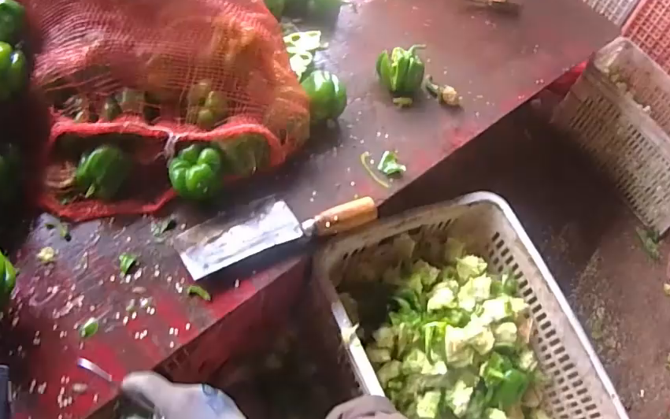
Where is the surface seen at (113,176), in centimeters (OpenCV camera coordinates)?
(-28.7, -4.4, 58.0)

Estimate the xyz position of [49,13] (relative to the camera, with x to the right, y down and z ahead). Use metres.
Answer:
(-0.393, -0.267, 0.540)

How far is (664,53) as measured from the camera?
127.0 centimetres

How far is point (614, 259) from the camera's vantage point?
109.7 centimetres

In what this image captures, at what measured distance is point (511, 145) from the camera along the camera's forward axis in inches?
46.20

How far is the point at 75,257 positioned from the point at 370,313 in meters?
0.438

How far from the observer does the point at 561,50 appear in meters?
1.005

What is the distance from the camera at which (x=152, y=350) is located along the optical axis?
0.516 metres

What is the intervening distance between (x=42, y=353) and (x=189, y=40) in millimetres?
421

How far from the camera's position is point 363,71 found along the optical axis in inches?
31.94

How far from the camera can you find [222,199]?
24.55 inches

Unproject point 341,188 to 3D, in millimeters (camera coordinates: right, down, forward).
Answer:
(9, -29, 667)

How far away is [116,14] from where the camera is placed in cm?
55.5

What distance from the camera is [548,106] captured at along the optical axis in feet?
3.930
